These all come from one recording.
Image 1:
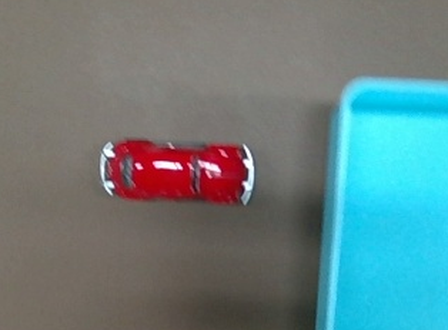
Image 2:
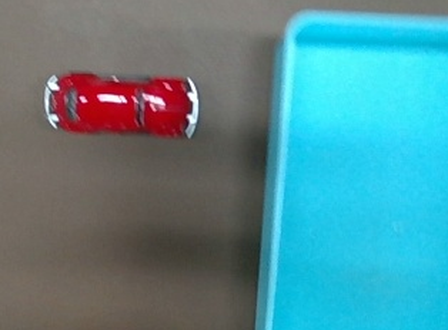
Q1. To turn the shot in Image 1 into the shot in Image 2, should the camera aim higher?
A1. No.

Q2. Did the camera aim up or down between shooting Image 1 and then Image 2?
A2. Down.

